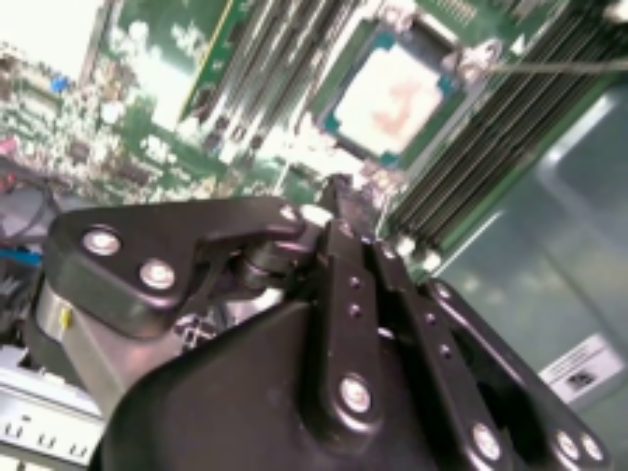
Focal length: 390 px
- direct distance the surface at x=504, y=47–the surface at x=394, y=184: 3.3 inches
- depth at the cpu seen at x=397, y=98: 7.6 inches
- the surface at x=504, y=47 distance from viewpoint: 7.3 inches
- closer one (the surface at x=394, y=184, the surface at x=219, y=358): The surface at x=219, y=358
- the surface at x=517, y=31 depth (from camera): 7.1 inches
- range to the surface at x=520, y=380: 3.7 inches
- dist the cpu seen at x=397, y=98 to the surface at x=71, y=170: 7.4 inches
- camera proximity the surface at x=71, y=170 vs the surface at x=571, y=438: The surface at x=571, y=438
